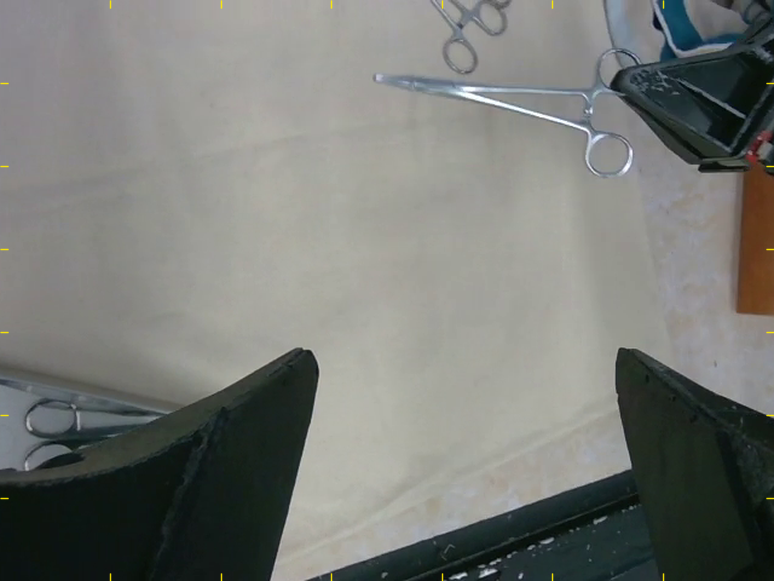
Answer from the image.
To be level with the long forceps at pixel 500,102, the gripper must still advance 335 mm.
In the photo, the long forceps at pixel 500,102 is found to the right of the gripper.
